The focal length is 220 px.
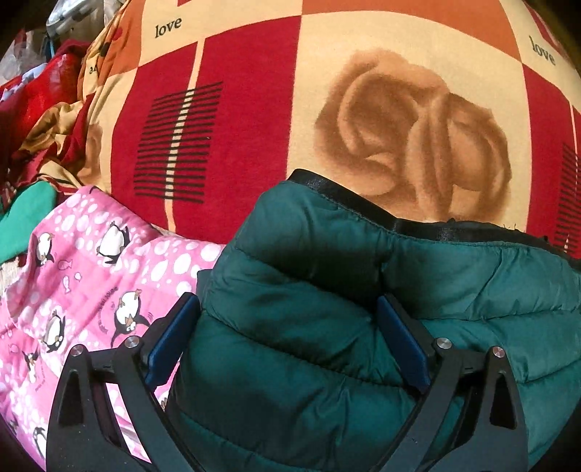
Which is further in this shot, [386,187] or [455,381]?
[386,187]

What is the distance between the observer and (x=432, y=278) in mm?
101

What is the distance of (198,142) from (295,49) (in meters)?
0.139

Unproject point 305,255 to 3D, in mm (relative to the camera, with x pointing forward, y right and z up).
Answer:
(111, 9, -8)

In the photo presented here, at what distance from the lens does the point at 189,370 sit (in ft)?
0.277

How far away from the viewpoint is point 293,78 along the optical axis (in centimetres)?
16.9

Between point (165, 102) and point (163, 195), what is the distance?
123 mm

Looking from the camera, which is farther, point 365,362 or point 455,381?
point 365,362

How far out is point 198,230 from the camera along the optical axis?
226 mm

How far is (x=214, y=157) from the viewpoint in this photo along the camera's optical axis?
20.6 cm

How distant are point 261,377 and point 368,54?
0.247 m

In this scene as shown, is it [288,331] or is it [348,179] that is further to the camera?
[348,179]

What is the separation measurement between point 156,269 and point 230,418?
0.159m

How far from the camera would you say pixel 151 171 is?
227mm

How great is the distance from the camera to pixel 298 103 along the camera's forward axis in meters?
0.174

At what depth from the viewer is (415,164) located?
0.158 metres

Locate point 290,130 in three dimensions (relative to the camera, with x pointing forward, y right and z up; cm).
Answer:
(18.1, 0.3, 9.4)

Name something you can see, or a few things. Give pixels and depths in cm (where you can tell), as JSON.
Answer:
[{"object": "rose-print blanket", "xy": [251, 109], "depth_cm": 18.8}, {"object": "green quilted jacket", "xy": [454, 269]}, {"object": "pink penguin quilt", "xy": [91, 276]}]
